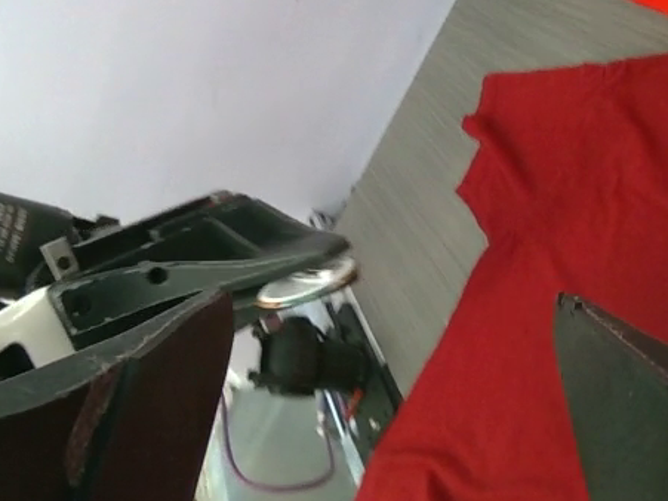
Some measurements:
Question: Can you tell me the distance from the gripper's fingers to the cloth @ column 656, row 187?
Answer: 36.4 cm

